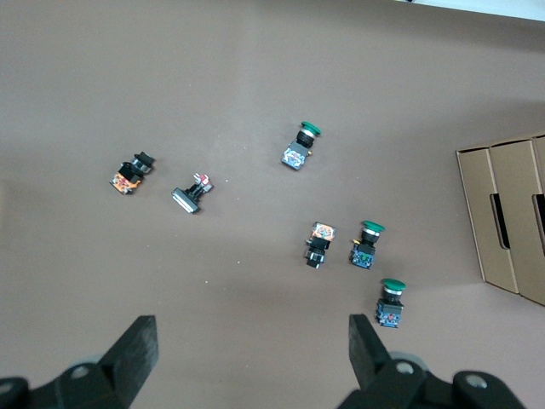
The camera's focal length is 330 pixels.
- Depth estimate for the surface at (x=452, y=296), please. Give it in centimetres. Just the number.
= 59
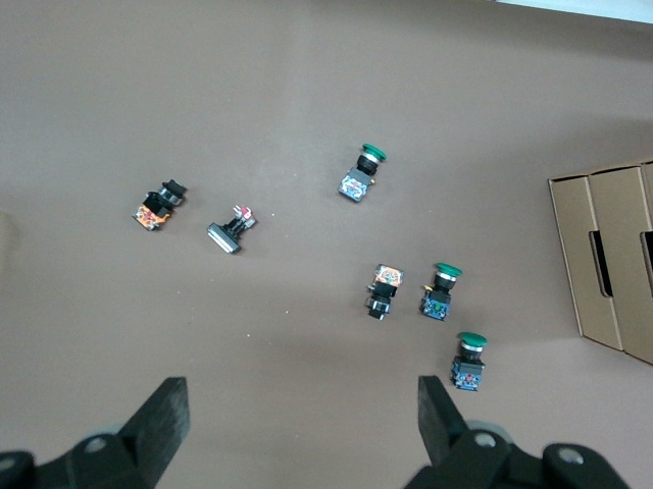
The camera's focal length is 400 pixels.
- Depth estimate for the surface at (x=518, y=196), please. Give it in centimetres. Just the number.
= 58
